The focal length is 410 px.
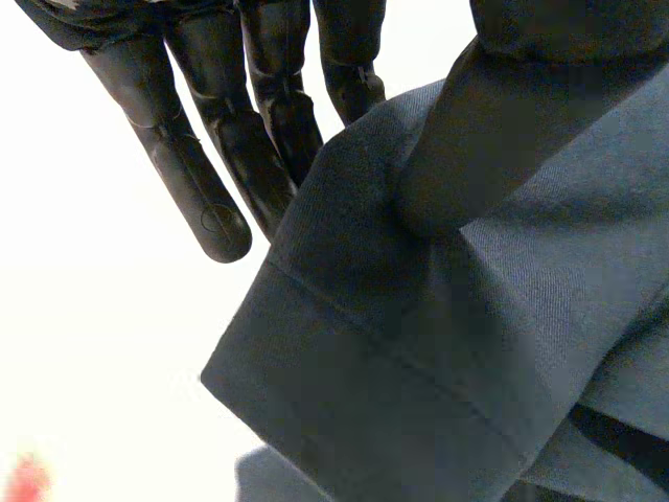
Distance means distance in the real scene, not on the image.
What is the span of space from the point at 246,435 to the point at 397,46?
91.0 centimetres

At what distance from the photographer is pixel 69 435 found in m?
0.61

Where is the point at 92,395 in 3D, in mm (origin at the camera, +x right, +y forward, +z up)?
(-396, 663, -230)

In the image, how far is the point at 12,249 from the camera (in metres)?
0.60

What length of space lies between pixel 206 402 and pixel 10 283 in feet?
1.13

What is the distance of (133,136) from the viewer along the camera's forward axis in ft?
2.26

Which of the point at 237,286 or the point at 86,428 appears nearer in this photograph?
the point at 86,428

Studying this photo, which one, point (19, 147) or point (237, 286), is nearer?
point (19, 147)

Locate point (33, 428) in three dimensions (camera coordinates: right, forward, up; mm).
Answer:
(-462, 623, -266)

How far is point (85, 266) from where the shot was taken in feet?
2.15

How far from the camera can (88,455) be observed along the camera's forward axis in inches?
20.78

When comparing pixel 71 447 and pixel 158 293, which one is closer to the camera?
pixel 71 447

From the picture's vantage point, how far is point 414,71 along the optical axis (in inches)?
39.67

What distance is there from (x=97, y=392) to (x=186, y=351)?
150 millimetres

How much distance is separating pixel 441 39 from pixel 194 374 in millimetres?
984

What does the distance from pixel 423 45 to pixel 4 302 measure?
101.9cm

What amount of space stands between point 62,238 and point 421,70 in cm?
86.4

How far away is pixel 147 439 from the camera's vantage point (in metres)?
0.52

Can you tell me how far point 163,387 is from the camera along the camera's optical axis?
664mm

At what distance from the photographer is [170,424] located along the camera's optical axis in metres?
0.54

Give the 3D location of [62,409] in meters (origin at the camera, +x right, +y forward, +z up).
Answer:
(-0.431, 0.641, -0.245)
